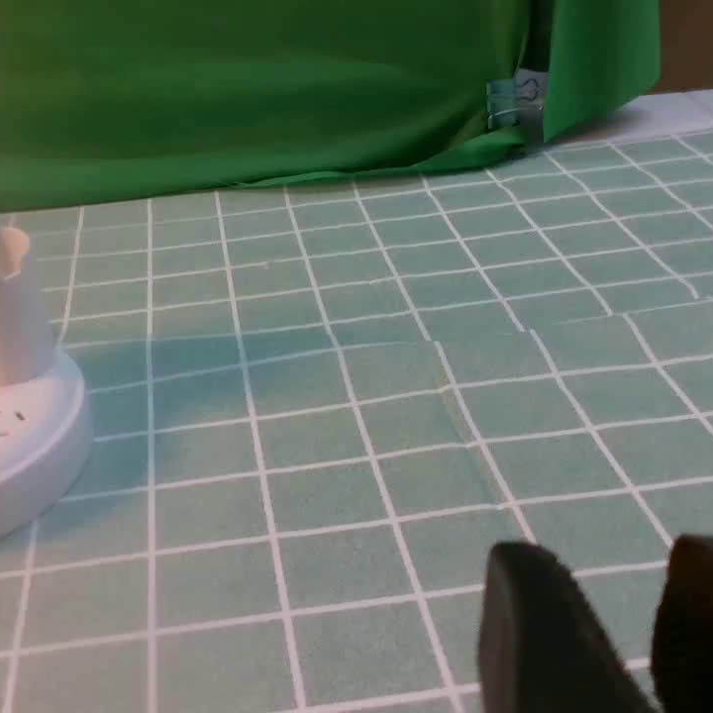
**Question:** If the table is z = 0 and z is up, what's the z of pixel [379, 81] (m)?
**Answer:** It's 0.057 m up.

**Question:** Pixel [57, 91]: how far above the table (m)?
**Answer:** It's 0.074 m up.

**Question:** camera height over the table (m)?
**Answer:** It's 0.255 m up.

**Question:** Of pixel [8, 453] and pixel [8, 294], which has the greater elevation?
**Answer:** Pixel [8, 294] is higher.

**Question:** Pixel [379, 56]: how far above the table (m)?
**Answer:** Its height is 0.074 m.

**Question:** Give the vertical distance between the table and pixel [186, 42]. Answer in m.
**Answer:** Its height is 0.096 m.

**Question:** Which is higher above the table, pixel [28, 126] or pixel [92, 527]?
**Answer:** Pixel [28, 126] is higher.

